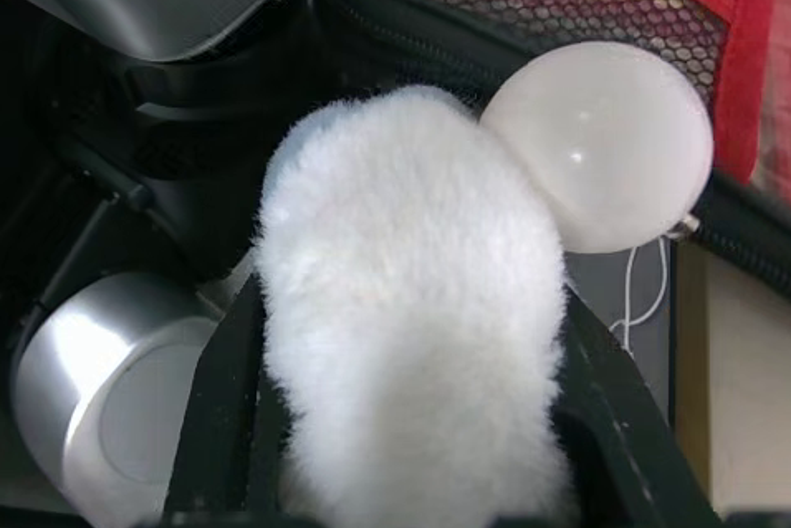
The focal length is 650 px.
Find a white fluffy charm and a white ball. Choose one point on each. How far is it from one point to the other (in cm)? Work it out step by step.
White fluffy charm: pixel (417, 298), depth ≈ 6.5 cm
White ball: pixel (599, 143), depth ≈ 8.3 cm
Gap across the image ≈ 3.1 cm
Depth gap = 8.3 - 6.5 = 1.8 cm
Distance = sqrt(gap across the image^2 + depth gap^2) = sqrt(3.1^2 + 1.8^2) = 3.6 cm
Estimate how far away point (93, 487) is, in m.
0.219
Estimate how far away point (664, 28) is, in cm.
16.2
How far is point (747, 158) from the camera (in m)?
0.148
